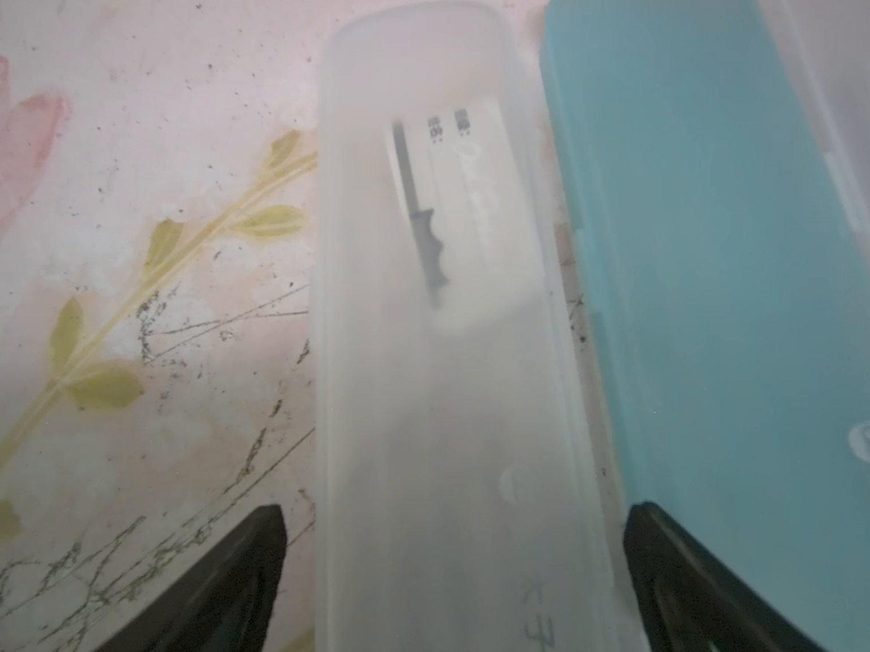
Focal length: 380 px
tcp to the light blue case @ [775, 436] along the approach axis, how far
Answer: Close to 1.3 cm.
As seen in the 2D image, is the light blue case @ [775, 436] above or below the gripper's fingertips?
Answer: In the 2D image, the light blue case @ [775, 436] is above the gripper's fingertips.
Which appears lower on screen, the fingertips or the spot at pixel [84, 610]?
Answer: The spot at pixel [84, 610] is lower in the photo.
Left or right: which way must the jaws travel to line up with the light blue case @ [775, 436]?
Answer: The light blue case @ [775, 436]? right.
